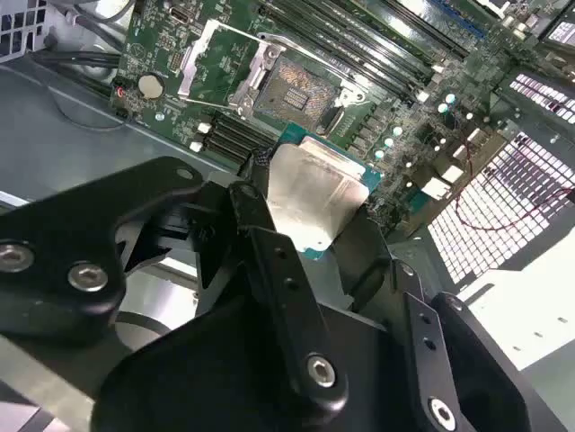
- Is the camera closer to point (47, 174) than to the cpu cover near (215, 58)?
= Yes
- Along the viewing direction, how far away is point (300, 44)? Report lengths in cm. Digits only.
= 28.1
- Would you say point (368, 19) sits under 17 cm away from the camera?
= No
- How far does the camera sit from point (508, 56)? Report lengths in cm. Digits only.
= 28.3
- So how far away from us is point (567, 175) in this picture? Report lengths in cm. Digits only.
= 23.1
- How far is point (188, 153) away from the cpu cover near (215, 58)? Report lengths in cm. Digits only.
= 8.9
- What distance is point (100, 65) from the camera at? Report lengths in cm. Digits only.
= 30.4
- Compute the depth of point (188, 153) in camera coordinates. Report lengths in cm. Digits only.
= 33.3
